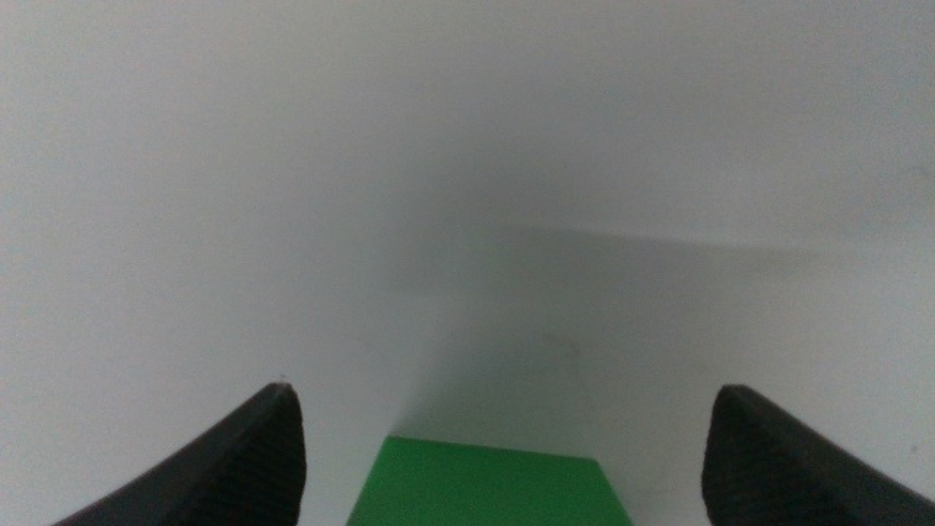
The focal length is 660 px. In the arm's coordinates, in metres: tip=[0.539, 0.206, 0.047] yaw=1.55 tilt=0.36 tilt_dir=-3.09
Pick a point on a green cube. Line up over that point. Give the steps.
Green cube: at (495, 491)
Where the gripper would land: (500, 402)
Gap right in the picture ≈ -0.001 m
Gap up in the picture ≈ -0.018 m
Picture right, in the arm's axes = (cos(yaw), sin(yaw)) = (cos(1.55), sin(1.55)) = (0.021, 1.000)
Picture up, in the arm's axes = (-sin(yaw), cos(yaw)) = (-1.000, 0.021)
Move = gap right × picture right + gap up × picture up = -0.001 × (0.021, 1.000) + (-0.018) × (-1.000, 0.021) = (0.018, -0.001) m
Goal = tip + move = (0.539, 0.206) + (0.018, -0.001) = (0.557, 0.205) m
Length of the move = √(0.018² + (-0.001)²) = 0.018 m
Lined up before the move (within 0.02 m)? 0.018 < 0.02, so yes
